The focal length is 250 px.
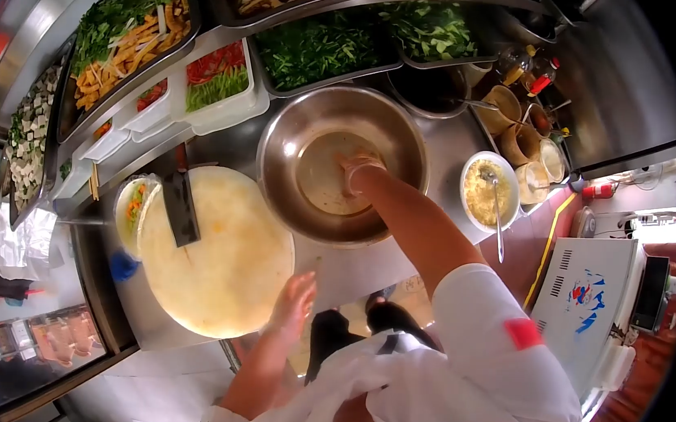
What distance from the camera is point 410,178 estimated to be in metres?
0.59

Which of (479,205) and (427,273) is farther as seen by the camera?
(479,205)

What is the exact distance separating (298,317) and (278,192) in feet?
0.99

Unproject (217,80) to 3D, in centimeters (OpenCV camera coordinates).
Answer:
(-25.0, -28.0, 43.3)

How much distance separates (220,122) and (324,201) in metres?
0.34

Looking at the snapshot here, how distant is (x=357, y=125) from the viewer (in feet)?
1.99

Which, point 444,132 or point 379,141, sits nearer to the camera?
point 379,141

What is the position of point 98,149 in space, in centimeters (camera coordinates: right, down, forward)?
(-61.4, -16.4, 40.7)

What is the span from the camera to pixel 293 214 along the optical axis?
1.986 feet

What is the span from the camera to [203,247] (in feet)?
1.92

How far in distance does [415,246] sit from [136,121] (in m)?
0.59

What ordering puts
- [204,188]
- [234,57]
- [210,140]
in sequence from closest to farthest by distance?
[234,57] → [204,188] → [210,140]

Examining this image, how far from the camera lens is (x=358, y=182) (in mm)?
527

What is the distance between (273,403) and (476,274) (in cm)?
42.5

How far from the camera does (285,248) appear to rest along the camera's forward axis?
606 mm

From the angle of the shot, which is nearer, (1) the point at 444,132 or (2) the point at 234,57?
(2) the point at 234,57

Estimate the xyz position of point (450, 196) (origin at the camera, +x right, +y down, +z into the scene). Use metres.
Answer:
(0.357, -0.046, 0.735)

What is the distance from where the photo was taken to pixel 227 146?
2.383ft

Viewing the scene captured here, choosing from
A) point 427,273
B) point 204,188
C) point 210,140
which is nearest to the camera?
point 427,273

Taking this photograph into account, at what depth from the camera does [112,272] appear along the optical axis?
0.60 metres

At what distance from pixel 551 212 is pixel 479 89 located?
198.4 centimetres

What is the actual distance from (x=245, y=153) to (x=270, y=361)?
2.009 ft

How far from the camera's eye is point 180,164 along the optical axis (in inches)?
23.03
